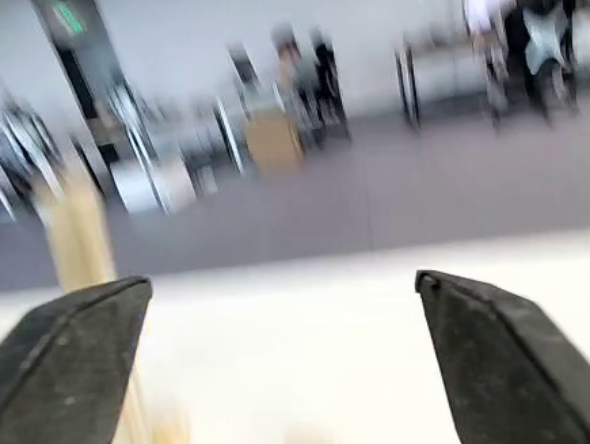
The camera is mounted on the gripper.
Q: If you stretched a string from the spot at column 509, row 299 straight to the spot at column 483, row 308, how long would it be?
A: 0.005 meters
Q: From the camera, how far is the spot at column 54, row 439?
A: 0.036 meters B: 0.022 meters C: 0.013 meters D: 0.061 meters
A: D
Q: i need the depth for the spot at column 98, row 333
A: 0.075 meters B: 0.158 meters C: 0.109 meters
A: A
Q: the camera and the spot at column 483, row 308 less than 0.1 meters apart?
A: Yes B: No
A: A
